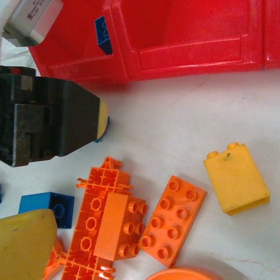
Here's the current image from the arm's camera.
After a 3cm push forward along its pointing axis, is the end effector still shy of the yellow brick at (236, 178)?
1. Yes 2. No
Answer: 1
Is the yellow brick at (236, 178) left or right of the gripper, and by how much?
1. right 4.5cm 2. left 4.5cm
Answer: 1
